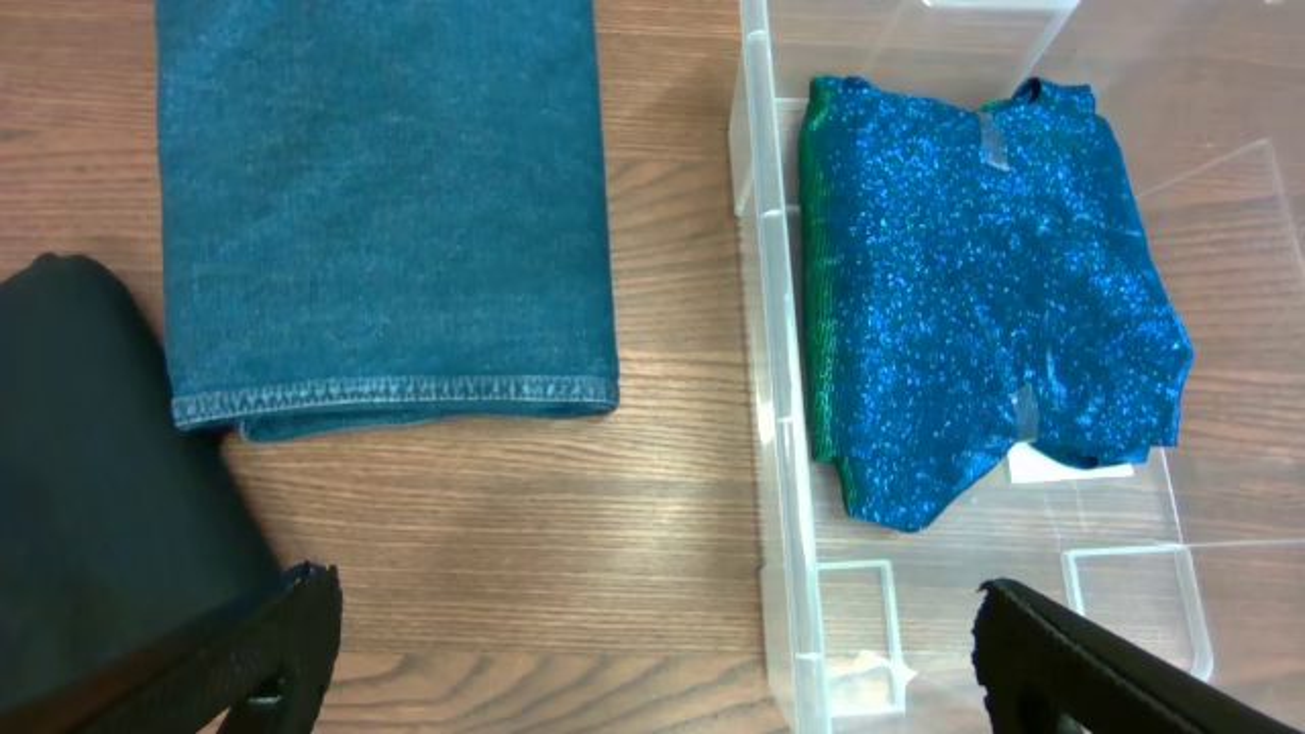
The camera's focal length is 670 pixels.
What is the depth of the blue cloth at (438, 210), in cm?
33.2
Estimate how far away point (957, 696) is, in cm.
34.8
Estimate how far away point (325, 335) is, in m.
0.314
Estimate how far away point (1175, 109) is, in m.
0.377
